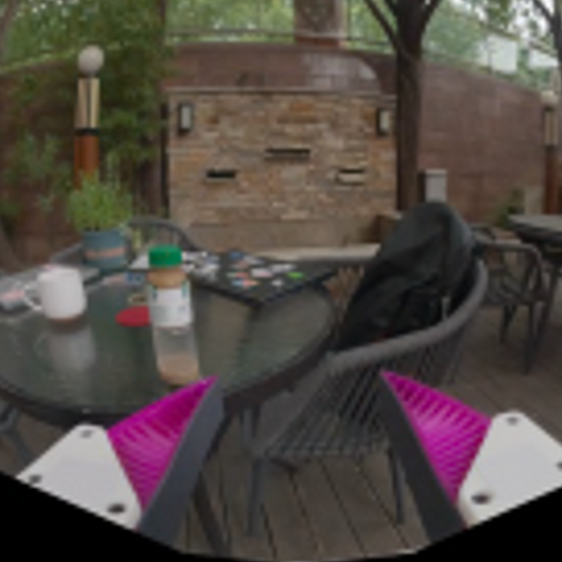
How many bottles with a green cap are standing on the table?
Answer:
There is one bottle with a green cap on the table.
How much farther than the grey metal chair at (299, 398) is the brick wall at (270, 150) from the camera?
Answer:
2.99 meters.
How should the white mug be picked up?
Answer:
Grasp the handle and keep it upright.
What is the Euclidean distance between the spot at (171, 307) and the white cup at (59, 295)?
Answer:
0.30 meters.
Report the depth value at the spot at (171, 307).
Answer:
0.40 meters.
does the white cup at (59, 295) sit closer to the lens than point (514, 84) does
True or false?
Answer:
True.
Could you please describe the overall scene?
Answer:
The photo shows an outdoor patio with a wooden deck, dark woven chairs and a round glass-topped table holding various items. A large black item rests on the nearest chair. Behind the seating area stand a stone-faced wall, trees and other greenery.
